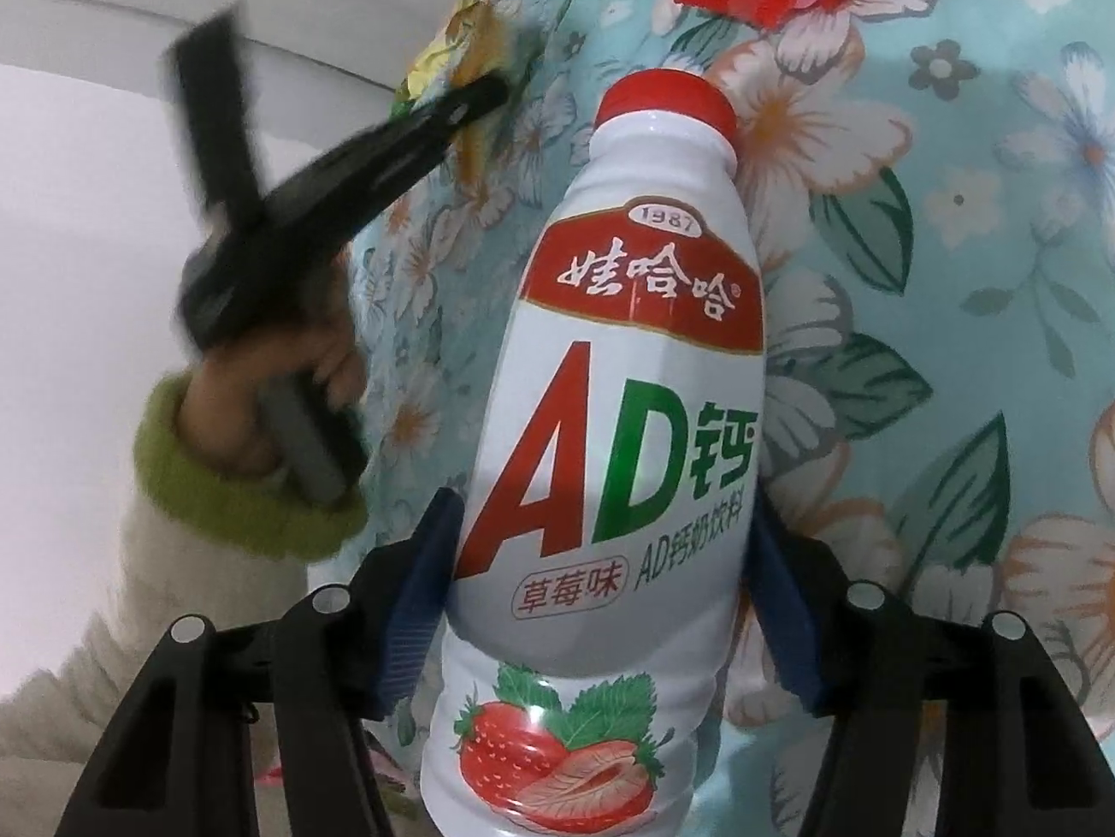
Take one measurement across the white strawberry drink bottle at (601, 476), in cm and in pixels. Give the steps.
Real span ≈ 5.0 cm
Endpoints: (478, 454), (752, 503)
Span in pixels = sqrt((752 - 478)^2 + (503 - 454)^2) = 278 px
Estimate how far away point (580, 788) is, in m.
0.067
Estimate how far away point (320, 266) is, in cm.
15.4
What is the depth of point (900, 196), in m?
0.099
